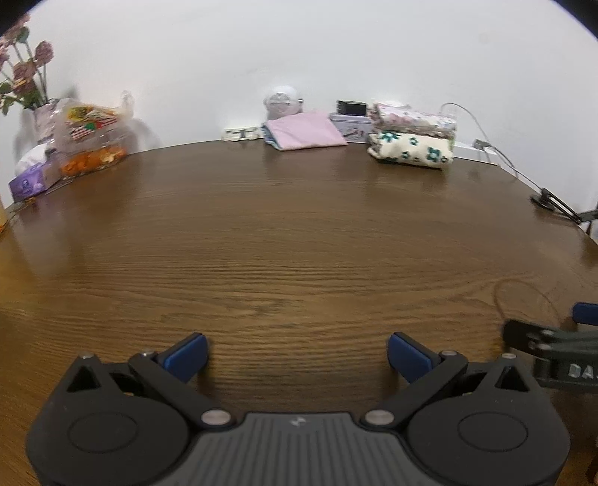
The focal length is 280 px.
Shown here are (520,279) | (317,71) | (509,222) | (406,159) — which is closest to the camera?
(520,279)

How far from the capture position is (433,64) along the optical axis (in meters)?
0.488

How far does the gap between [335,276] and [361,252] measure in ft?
0.133

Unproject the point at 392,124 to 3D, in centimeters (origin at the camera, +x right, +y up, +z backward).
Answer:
(15.7, 24.6, -40.3)

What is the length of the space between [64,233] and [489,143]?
961 mm

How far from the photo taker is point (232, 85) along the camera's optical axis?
1.822 feet

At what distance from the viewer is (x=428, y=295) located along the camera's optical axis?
192mm

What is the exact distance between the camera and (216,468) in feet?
0.143

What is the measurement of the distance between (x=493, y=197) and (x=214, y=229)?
16.38 inches

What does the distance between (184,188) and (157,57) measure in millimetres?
487

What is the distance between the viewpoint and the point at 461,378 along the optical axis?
0.259 feet

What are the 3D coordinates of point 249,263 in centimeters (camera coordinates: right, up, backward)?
(-4.0, 0.6, -22.3)

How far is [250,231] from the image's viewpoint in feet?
0.861

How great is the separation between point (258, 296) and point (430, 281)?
0.133 m

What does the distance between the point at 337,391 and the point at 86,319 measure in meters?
0.192

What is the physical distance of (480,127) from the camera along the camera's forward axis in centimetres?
56.6

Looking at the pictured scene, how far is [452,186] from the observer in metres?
0.380

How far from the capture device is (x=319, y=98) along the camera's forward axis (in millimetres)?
577

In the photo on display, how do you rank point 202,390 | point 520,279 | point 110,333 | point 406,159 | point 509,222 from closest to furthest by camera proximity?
point 202,390 → point 110,333 → point 520,279 → point 509,222 → point 406,159

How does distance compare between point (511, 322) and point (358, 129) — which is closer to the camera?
point (511, 322)

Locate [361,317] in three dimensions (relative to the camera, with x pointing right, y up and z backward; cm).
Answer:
(4.1, -3.0, -17.8)

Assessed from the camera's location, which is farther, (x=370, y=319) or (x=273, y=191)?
(x=273, y=191)

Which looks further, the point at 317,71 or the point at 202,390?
the point at 317,71
